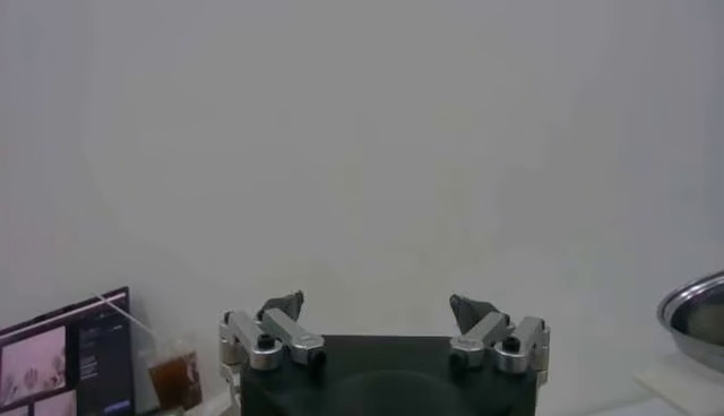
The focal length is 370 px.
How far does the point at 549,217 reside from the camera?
620mm

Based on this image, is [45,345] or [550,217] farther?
[45,345]

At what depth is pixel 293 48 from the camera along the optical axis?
0.671 m

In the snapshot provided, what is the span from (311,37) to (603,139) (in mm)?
526

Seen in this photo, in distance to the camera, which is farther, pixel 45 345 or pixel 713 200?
pixel 45 345

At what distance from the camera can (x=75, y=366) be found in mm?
723

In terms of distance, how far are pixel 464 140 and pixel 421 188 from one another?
0.357 feet

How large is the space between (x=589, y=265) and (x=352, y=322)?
0.412 meters

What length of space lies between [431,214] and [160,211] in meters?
0.527

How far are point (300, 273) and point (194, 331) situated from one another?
0.249 metres

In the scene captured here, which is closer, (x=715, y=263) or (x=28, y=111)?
(x=715, y=263)

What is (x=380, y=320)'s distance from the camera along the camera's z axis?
66.4 cm

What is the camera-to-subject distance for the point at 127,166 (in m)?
0.739

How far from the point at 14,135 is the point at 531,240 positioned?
104.3 centimetres

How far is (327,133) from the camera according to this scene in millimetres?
673

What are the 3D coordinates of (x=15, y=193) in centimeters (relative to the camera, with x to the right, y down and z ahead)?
(-73.6, -4.3, 78.5)

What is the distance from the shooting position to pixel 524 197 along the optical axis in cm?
62.6

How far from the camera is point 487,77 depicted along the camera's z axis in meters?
0.630

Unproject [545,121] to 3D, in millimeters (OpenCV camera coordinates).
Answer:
(306, -154, 619)

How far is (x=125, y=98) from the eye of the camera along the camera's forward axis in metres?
0.728

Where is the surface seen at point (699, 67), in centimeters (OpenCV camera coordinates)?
(53.4, -23.2, 58.6)
